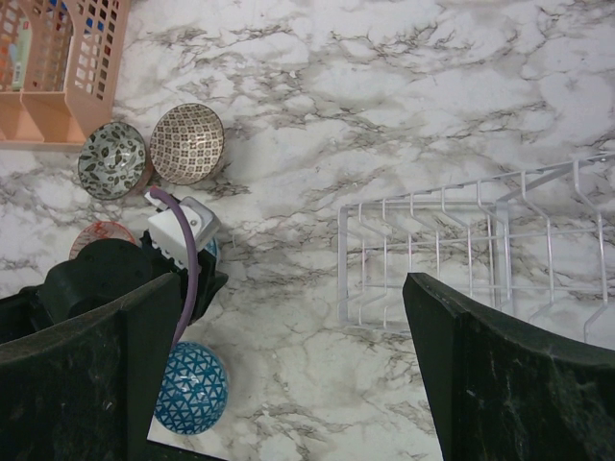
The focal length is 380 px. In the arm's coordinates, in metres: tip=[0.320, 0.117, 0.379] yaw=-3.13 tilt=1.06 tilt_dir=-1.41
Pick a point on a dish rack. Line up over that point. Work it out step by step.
Dish rack: pixel (520, 240)
Going straight down, the gripper lands at: (367, 287)
Gap right in the picture ≈ 0.191 m
Gap up in the picture ≈ 0.056 m
Picture right, in the arm's axes = (cos(yaw), sin(yaw)) = (cos(-3.13), sin(-3.13)) = (-1.000, -0.012)
Picture up, in the arm's axes = (-sin(yaw), cos(yaw)) = (0.012, -1.000)
Move = gap right × picture right + gap up × picture up = 0.191 × (-1.000, -0.012) + 0.056 × (0.012, -1.000) = (-0.190, -0.058) m
Goal = tip + move = (0.320, 0.117) + (-0.190, -0.058) = (0.130, 0.059) m
Distance to move = √((-0.190)² + (-0.058)²) = 0.199 m
Lined up to begin with (within 0.02 m)? 0.199 ≥ 0.02, so no
